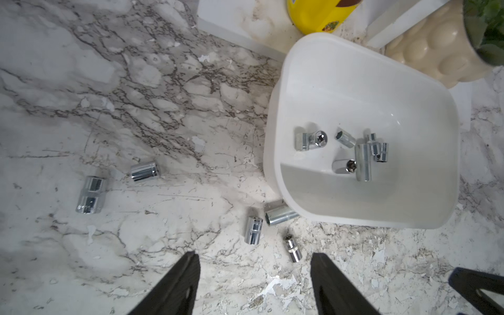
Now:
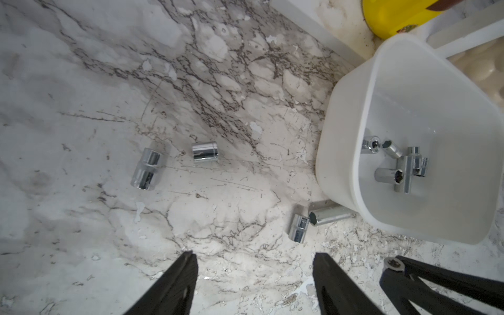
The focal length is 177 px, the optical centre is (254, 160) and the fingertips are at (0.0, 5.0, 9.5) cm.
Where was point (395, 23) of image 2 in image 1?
[317, 23]
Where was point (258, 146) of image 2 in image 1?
[203, 158]
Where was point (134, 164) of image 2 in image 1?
[79, 192]
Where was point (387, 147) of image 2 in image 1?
[339, 138]
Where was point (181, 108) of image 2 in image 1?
[122, 135]
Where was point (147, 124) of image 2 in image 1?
[90, 154]
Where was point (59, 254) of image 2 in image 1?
[19, 282]
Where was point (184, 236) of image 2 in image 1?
[137, 251]
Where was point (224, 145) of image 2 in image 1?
[168, 161]
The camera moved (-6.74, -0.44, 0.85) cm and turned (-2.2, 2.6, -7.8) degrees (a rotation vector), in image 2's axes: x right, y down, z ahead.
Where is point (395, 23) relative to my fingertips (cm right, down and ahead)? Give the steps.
Same point in image 1: (317, 23)
Lens distortion: small
With the camera's turn undone = (317, 23) rotated by (2.2, -2.6, 7.8) degrees = (328, 24)
Disparity in x = 328 - 395 = -67 px
Pixels from centre = 328 - 254 = 74 px
Depth = (focal length * move right - pixels from centre * move ahead) / disparity = (177 * (-6.74) - 74 * 0.85) / (-67) = (-1192.98 - 62.9) / (-67) = -1255.88 / (-67) = 18.7 cm
Right of the camera ~ 15.0 cm
Down from the camera ~ -13.6 cm
Offset = (right, down, depth) - fingertips = (15.0, -13.6, 18.7) - (0.0, 5.0, 9.5) = (15.0, -18.6, 9.2) cm
Between the fingers? no
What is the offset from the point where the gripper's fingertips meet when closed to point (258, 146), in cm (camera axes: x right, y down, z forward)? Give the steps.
Same point in image 1: (203, 158)
Lens distortion: small
With the camera's turn undone = (203, 158) rotated by (2.2, -2.6, 7.8) degrees = (195, 144)
Disparity in x = 195 - 258 = -63 px
Pixels from centre = 195 - 254 = -59 px
Depth = (focal length * move right - pixels from centre * move ahead) / disparity = (177 * (-6.74) - (-59) * 0.85) / (-63) = (-1192.98 - (-50.15)) / (-63) = -1142.83 / (-63) = 18.1 cm
Right of the camera ~ 0.5 cm
Down from the camera ~ -1.3 cm
Offset = (right, down, depth) - fingertips = (0.5, -1.3, 18.1) - (0.0, 5.0, 9.5) = (0.5, -6.3, 8.6) cm
Between the fingers? no
